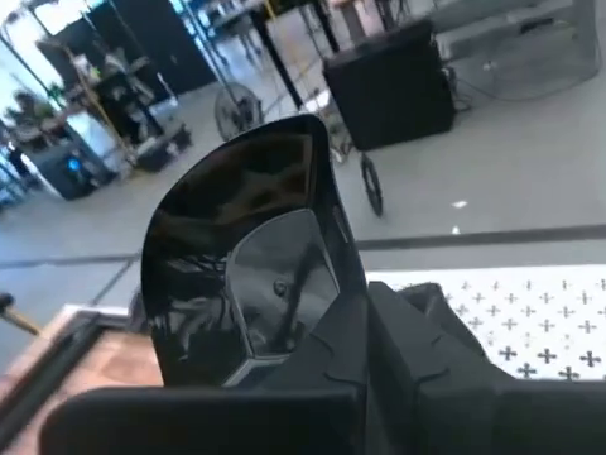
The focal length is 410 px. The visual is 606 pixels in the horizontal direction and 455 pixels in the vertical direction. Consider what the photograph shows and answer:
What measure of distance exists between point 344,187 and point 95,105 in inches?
124.36

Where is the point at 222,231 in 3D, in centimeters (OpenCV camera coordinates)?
(-2.7, 0.2, 14.3)

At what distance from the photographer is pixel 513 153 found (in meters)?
1.824

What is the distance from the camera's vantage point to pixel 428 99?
2.196 metres

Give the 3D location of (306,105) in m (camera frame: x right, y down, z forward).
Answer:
(0.029, -0.938, 3.176)

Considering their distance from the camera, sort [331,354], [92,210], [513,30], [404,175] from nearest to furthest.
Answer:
1. [331,354]
2. [404,175]
3. [513,30]
4. [92,210]

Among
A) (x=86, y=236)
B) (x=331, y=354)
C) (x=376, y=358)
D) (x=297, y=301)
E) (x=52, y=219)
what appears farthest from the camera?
(x=52, y=219)

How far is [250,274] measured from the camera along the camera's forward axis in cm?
14.4

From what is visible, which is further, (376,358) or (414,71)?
(414,71)

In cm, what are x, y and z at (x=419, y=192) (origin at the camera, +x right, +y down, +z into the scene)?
(55.9, -16.5, 193.4)

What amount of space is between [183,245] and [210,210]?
0.055 ft

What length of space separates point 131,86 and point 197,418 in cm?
488.5

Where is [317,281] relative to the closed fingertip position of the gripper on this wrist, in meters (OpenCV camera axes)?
(-0.012, -0.002, 0.025)

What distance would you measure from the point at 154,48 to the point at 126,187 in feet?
5.160

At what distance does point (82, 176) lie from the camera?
180.66 inches

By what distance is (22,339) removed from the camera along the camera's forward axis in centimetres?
270.5

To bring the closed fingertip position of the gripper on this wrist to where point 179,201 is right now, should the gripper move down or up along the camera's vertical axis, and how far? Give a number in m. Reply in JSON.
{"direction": "up", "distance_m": 0.028}

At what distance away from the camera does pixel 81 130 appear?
14.817 feet

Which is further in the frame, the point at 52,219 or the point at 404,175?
the point at 52,219

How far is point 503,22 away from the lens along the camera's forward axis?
229.2 cm

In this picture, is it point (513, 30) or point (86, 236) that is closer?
point (513, 30)

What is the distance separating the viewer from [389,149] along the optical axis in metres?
2.392

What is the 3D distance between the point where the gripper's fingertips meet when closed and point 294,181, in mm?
46

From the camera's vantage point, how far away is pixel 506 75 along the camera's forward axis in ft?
7.647

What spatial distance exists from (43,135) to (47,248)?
54.07 inches

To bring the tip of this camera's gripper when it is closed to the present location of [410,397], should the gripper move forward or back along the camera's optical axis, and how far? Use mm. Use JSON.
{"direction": "back", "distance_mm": 43}

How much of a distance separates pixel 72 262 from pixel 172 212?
145.26 inches
